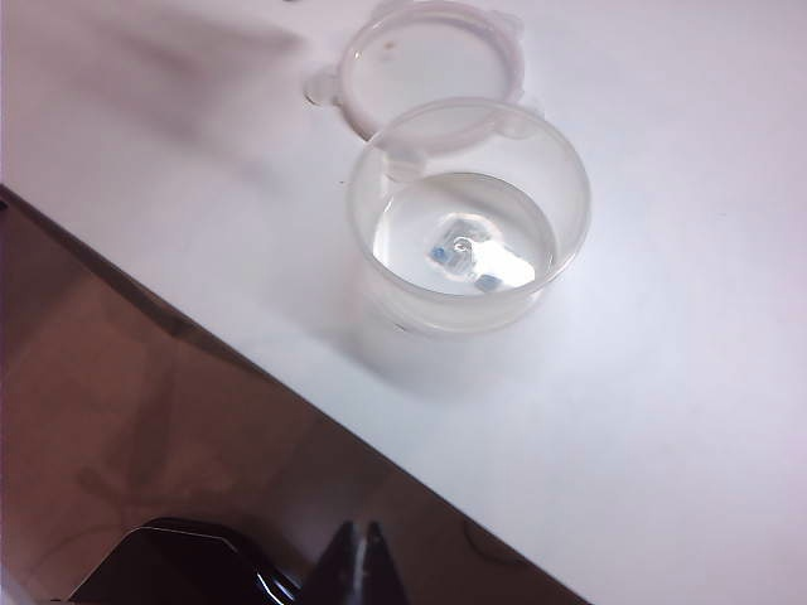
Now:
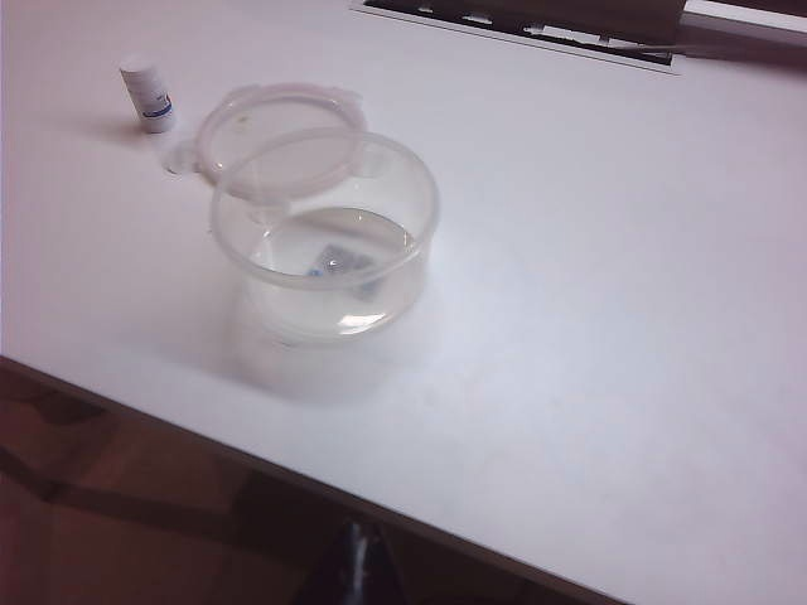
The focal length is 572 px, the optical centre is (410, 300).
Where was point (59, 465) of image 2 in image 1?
hidden
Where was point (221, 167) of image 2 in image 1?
[360, 102]
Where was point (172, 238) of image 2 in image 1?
[304, 184]
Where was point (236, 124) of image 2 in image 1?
[381, 47]
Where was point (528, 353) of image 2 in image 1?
[646, 388]
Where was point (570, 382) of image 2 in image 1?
[683, 431]
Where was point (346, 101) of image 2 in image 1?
[504, 31]
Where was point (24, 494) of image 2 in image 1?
[155, 327]
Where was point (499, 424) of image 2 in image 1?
[597, 460]
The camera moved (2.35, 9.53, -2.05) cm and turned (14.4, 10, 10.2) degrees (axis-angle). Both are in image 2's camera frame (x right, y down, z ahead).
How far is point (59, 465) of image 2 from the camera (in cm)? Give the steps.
Same point in image 1: hidden, so can't triangulate
Depth ≈ 112.1 cm
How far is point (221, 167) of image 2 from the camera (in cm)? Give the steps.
Same point in image 1: (360, 102)
Lens distortion: small
With the camera's turn undone = (360, 102) rotated by (-14.4, -10, -10.2) degrees = (240, 269)
Parallax in y = 269 − 167 = 102 px
Pixels from centre = 269 − 300 = -31 px
Depth = (focal length × move down − pixels from centre × move ahead) / parallax = (572 × 9.53 − (-31) × (-2.05)) / 102 = (5451.16 − 63.55) / 102 = 5387.61 / 102 = 52.8 cm
